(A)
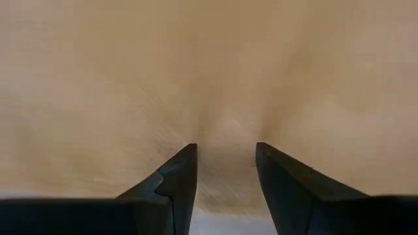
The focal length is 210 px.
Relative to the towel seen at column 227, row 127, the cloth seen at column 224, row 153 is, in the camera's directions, 0.2 centimetres to the left, 1.4 centimetres down and 0.1 centimetres back.
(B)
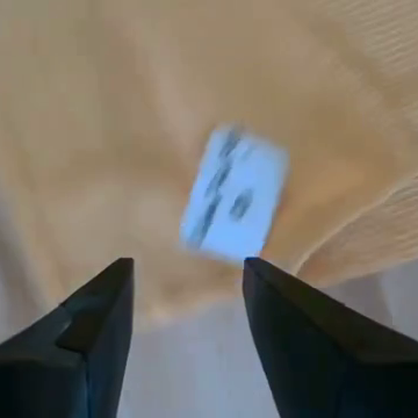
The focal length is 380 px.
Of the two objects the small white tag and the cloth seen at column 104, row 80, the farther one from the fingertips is the cloth.
